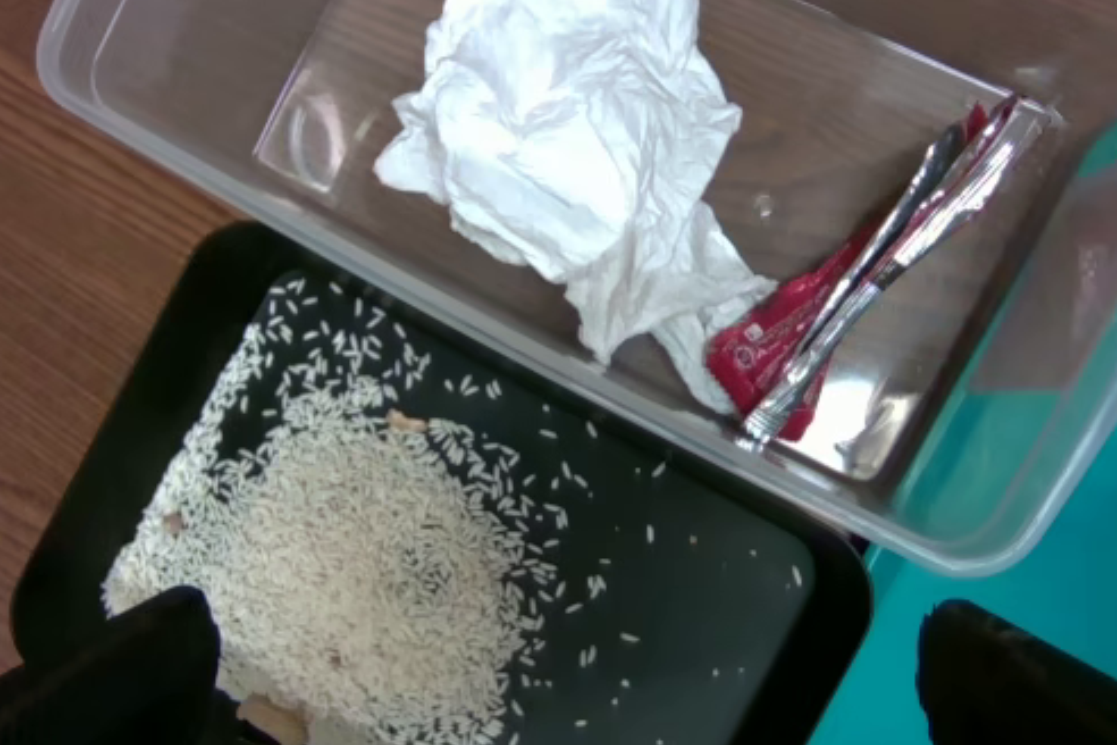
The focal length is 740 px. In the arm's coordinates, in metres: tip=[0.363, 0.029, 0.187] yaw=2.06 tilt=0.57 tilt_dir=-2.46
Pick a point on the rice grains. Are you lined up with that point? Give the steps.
Rice grains: pixel (366, 562)
Going straight down, the gripper lands at: (626, 507)
Offset right in the picture: about -0.104 m
Offset up in the picture: about -0.024 m
Picture right, in the arm's axes = (cos(yaw), sin(yaw)) = (cos(2.06), sin(2.06)) = (-0.470, 0.883)
Picture up, in the arm's axes = (-sin(yaw), cos(yaw)) = (-0.883, -0.470)
Move = offset right * picture right + offset up * picture up = -0.104 * (-0.470, 0.883) + (-0.024) * (-0.883, -0.470) = (0.070, -0.081) m
New position = tip + move = (0.363, 0.029) + (0.070, -0.081) = (0.433, -0.052) m
Distance to move = sqrt(0.070^2 + (-0.081)^2) = 0.107 m
Lined up (within 0.02 m)? 0.107 >= 0.02, so no
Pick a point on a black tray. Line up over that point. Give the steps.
Black tray: pixel (754, 639)
Going straight down, the gripper lands at: (626, 507)
Offset right in the picture: about 0.048 m
Offset up in the picture: about -0.048 m
Picture right, in the arm's axes = (cos(yaw), sin(yaw)) = (cos(2.06), sin(2.06)) = (-0.470, 0.883)
Picture up, in the arm's axes = (-sin(yaw), cos(yaw)) = (-0.883, -0.470)
Move = offset right * picture right + offset up * picture up = 0.048 * (-0.470, 0.883) + (-0.048) * (-0.883, -0.470) = (0.020, 0.065) m
New position = tip + move = (0.363, 0.029) + (0.020, 0.065) = (0.383, 0.094) m
Distance to move = sqrt(0.020^2 + 0.065^2) = 0.068 m
Already lined up (within 0.02 m)? 0.068 >= 0.02, so no
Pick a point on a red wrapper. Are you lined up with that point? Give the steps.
Red wrapper: pixel (868, 278)
Going straight down, the gripper lands at: (626, 507)
Offset right in the picture: about 0.079 m
Offset up in the picture: about 0.078 m
Picture right, in the arm's axes = (cos(yaw), sin(yaw)) = (cos(2.06), sin(2.06)) = (-0.470, 0.883)
Picture up, in the arm's axes = (-sin(yaw), cos(yaw)) = (-0.883, -0.470)
Move = offset right * picture right + offset up * picture up = 0.079 * (-0.470, 0.883) + 0.078 * (-0.883, -0.470) = (-0.106, 0.033) m
New position = tip + move = (0.363, 0.029) + (-0.106, 0.033) = (0.257, 0.062) m
Distance to move = sqrt((-0.106)^2 + 0.033^2) = 0.111 m
Lined up (within 0.02 m)? 0.111 >= 0.02, so no
